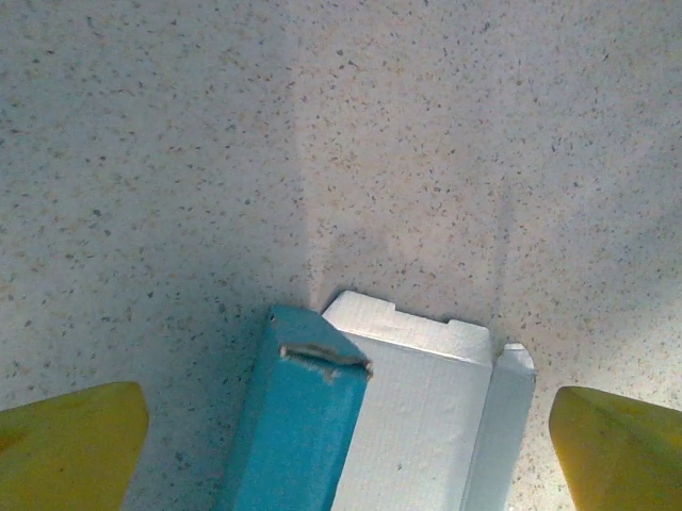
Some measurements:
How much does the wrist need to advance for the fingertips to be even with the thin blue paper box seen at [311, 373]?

Close to 0.8 inches.

